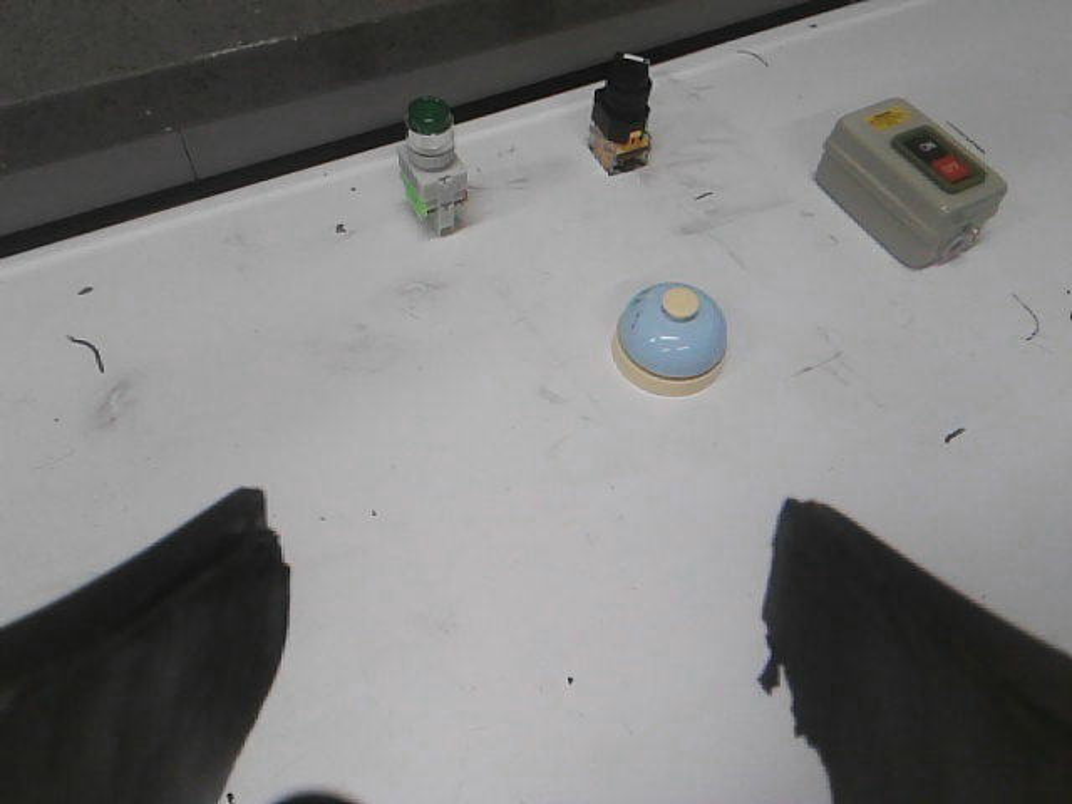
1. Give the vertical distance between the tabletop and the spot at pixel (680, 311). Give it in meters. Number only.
0.041
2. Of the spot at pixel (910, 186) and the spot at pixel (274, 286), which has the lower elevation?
spot at pixel (274, 286)
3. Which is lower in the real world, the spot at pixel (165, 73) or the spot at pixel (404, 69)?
spot at pixel (404, 69)
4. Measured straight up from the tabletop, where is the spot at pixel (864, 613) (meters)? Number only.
0.282
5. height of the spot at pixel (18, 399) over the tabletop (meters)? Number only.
0.000
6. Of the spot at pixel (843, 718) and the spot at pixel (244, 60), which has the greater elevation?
spot at pixel (843, 718)
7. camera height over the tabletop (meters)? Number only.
0.367
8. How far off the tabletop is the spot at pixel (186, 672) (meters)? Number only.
0.280
